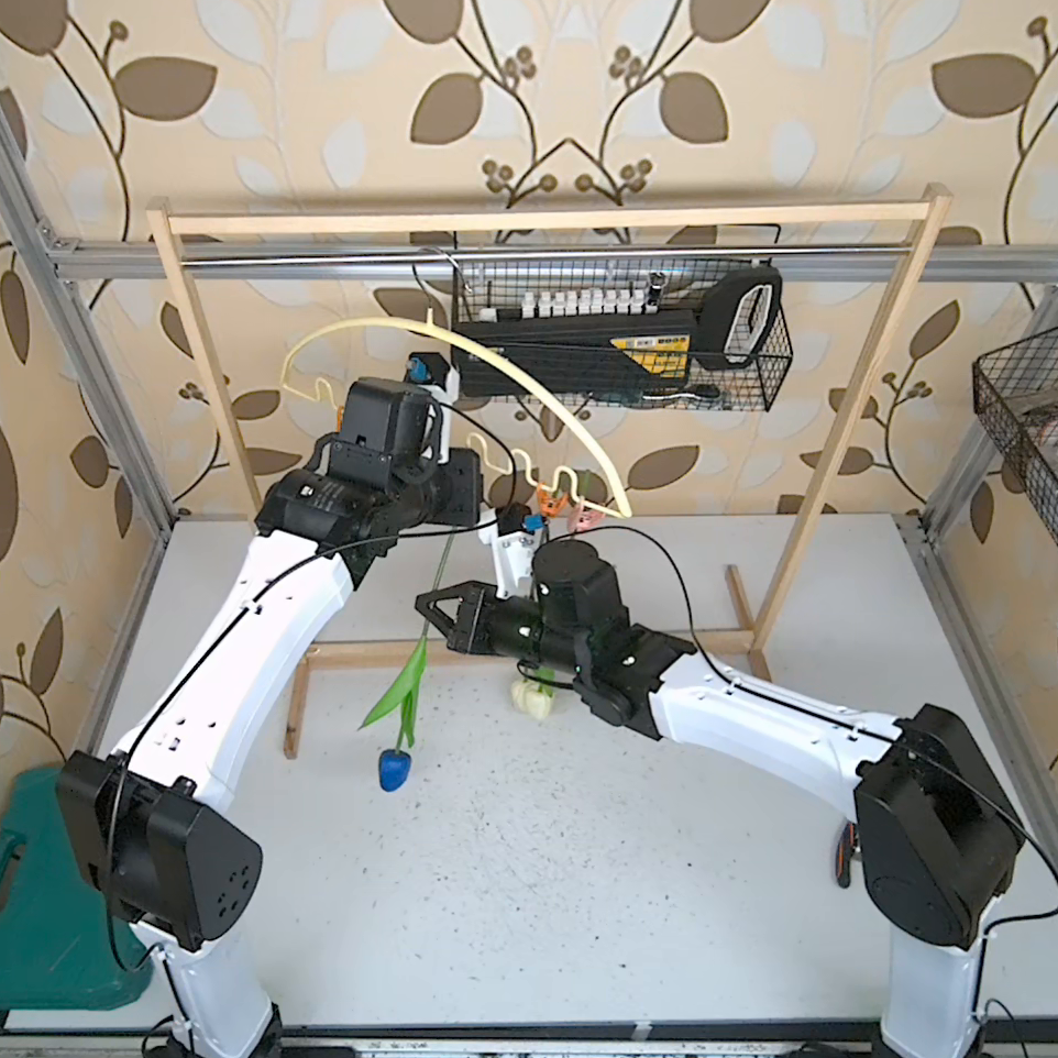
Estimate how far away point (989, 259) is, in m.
0.927
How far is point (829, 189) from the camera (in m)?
0.886
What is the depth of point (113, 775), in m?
0.459
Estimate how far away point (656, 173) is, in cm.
87.1
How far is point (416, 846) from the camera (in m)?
0.915
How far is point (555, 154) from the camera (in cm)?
85.8
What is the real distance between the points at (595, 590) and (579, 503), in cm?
11.4
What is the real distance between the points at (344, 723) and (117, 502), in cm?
47.5
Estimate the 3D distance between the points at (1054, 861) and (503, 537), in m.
0.734
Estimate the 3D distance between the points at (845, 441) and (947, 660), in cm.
45.2
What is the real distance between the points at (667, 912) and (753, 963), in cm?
9.8
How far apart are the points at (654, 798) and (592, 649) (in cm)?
35.2
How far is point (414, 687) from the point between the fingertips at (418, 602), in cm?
8.7
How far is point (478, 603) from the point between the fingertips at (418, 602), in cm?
11.3
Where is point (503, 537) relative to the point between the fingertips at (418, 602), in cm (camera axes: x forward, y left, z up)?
-5.9, -8.6, 6.1
